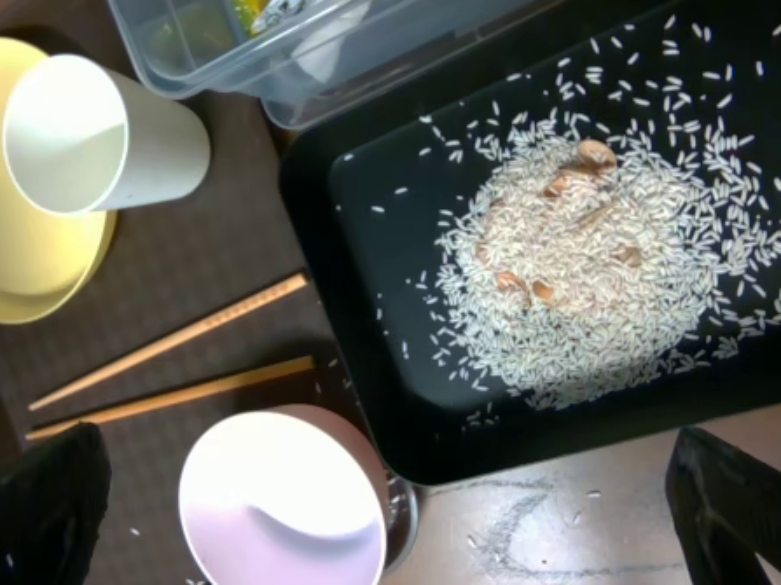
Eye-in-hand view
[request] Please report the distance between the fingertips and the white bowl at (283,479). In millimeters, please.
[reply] About 268 millimeters
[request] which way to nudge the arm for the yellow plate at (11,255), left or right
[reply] Left
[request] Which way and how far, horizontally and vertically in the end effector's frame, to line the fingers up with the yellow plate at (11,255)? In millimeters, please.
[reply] 259 millimeters left, 84 millimeters down
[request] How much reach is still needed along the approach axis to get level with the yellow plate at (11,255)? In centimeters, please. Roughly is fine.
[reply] About 29 centimeters
